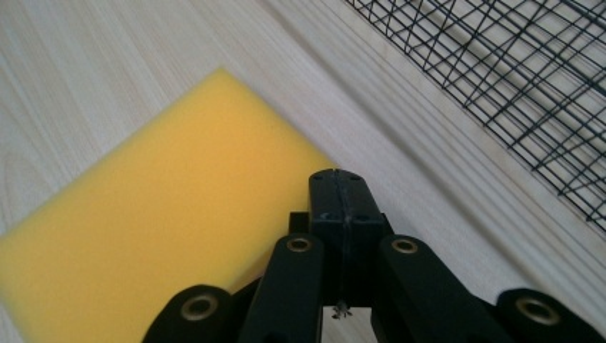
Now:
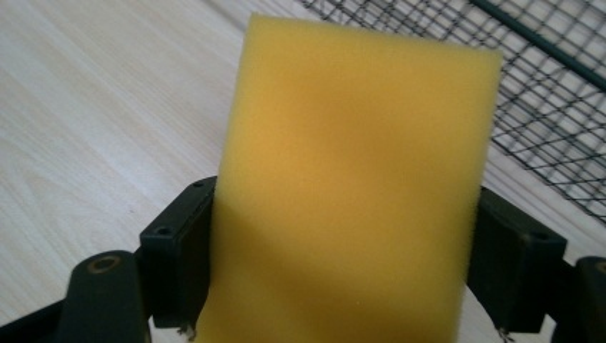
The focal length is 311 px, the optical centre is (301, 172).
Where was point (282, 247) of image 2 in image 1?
out of view
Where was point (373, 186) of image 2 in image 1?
out of view
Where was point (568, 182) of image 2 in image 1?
out of view
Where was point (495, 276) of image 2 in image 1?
on the gripper
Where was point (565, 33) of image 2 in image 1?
out of view
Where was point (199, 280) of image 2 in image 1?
on the gripper
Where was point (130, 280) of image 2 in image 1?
on the gripper
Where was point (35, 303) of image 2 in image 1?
out of view
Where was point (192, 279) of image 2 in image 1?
on the gripper
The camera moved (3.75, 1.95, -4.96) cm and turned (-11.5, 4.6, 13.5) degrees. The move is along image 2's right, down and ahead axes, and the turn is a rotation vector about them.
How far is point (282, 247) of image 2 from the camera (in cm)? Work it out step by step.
In image 1: out of view, so can't triangulate
Depth by eye: about 7.9 cm
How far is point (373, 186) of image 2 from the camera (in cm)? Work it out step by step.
In image 1: out of view, so can't triangulate
Depth by eye: about 7.7 cm
